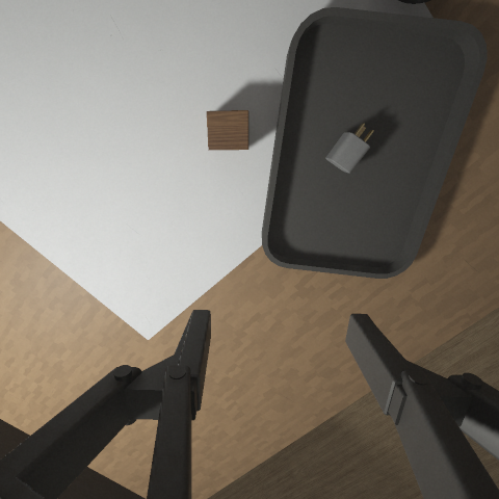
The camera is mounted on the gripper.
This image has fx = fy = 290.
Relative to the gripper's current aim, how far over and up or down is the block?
2.8 centimetres left, 8.1 centimetres up.

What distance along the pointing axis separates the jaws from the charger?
22.9 centimetres.

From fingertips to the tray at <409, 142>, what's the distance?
32.2 centimetres.

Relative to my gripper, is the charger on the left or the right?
Right.

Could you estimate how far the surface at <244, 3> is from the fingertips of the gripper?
33.5 centimetres.

